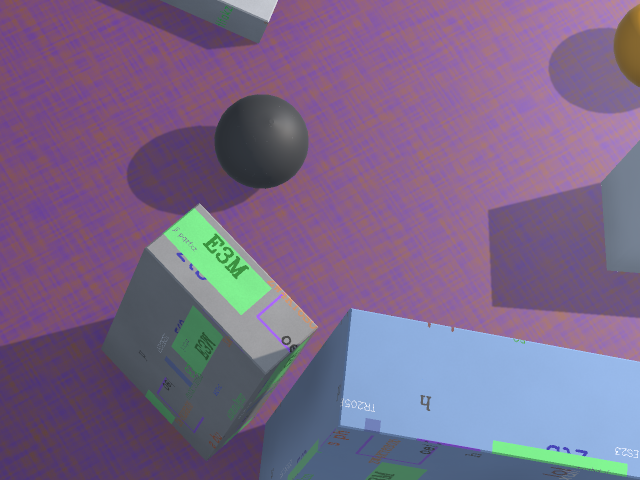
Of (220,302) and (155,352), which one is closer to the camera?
(220,302)

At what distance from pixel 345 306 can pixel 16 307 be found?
0.197 meters

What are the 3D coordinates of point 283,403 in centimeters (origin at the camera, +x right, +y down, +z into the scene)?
(-2.0, 9.2, 114.0)

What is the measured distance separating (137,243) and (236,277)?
0.600 ft

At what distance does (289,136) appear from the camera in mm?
1200

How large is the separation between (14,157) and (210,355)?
22.3cm

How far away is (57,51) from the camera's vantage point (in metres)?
1.244

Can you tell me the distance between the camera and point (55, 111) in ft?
4.032

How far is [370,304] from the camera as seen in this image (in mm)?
1231

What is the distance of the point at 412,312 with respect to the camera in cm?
123.6

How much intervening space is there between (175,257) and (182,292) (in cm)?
1.8

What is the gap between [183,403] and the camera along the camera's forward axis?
1.136 meters

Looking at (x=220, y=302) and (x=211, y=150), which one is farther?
(x=211, y=150)

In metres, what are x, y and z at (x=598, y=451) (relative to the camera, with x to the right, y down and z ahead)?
(0.138, 0.105, 1.010)

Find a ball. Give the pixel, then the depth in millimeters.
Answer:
(261, 141), 1194 millimeters

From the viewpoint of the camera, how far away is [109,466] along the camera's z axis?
1.155 meters

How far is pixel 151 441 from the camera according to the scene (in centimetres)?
116.6
